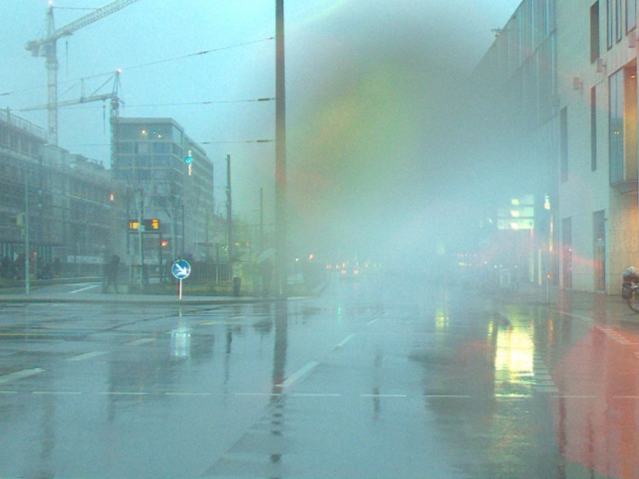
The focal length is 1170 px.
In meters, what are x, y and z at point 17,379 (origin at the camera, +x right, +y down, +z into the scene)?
(-3.59, 1.60, 14.35)

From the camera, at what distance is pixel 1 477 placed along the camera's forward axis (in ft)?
27.0

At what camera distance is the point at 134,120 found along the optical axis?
39.5 meters

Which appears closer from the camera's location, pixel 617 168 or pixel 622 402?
pixel 617 168

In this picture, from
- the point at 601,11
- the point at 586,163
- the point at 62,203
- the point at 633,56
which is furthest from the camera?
the point at 586,163

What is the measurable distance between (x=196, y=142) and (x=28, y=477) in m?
32.0

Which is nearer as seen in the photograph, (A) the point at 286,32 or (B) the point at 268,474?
(B) the point at 268,474

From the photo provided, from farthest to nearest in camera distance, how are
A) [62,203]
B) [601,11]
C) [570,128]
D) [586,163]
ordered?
[570,128] > [586,163] > [601,11] > [62,203]

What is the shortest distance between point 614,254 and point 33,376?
38742 mm

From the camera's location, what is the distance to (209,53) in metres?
46.1

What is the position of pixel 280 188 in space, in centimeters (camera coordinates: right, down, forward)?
(-147, -189, 4589)

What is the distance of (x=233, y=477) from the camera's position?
8.01 m

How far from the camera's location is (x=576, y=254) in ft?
183

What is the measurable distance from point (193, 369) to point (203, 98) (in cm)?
861

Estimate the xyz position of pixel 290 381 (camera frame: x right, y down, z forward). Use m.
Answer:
(-0.35, 1.63, 14.10)

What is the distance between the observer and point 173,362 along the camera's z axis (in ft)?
130

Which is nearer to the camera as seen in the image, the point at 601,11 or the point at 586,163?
the point at 601,11

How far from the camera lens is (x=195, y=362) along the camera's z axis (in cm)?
3963

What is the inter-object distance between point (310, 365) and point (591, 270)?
133 feet

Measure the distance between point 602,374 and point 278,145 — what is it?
1766cm

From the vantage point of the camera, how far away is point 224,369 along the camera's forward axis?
130 feet

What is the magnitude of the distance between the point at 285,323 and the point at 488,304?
14.2 m

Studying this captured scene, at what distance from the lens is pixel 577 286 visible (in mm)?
57489
